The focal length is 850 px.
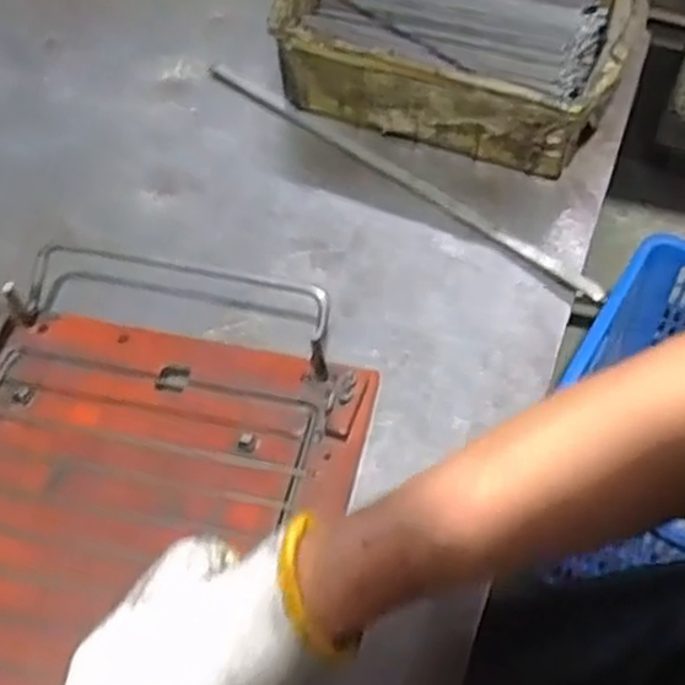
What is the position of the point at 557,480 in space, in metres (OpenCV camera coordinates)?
(0.087, 0.055, 0.340)

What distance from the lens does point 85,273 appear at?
578 mm

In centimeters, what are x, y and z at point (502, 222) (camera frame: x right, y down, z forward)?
(11.2, -8.4, 58.2)

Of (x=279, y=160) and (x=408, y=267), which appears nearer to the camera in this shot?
(x=408, y=267)

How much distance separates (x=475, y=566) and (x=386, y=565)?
0.036 metres

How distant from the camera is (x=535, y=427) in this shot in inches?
14.05

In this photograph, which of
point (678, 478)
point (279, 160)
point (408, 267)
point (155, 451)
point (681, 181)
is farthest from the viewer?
point (681, 181)

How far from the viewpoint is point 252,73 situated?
67.9 cm

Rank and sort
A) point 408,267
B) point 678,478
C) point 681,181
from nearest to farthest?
point 678,478 < point 408,267 < point 681,181

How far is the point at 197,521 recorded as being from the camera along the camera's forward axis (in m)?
0.466

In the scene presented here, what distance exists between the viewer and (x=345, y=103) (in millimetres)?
633

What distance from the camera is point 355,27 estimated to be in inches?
24.59

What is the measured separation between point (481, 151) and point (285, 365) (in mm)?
227

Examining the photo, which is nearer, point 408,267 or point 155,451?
point 155,451

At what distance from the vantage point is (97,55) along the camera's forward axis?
723mm

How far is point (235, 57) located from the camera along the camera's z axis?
27.25 inches

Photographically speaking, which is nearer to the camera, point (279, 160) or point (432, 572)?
point (432, 572)

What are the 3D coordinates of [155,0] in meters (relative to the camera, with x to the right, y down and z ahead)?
(-0.166, -0.305, 0.761)

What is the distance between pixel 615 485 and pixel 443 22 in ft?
1.381

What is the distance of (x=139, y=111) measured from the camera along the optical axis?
0.666m

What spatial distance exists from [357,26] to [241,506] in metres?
0.367

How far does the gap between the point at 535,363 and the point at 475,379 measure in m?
0.040

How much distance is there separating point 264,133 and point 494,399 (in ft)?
0.914
